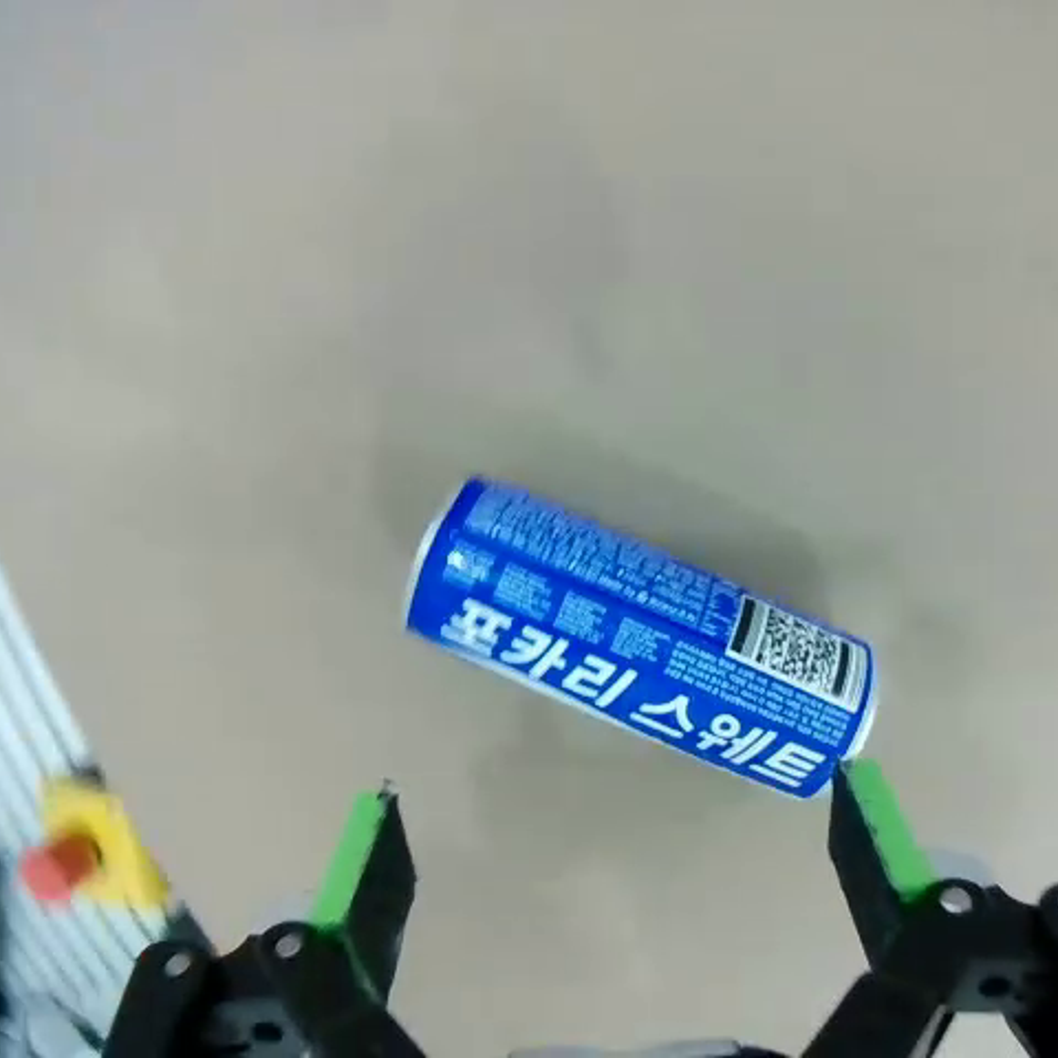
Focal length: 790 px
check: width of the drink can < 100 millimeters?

yes

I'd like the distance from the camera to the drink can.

Looking through the camera, the drink can is about 200 millimeters away.

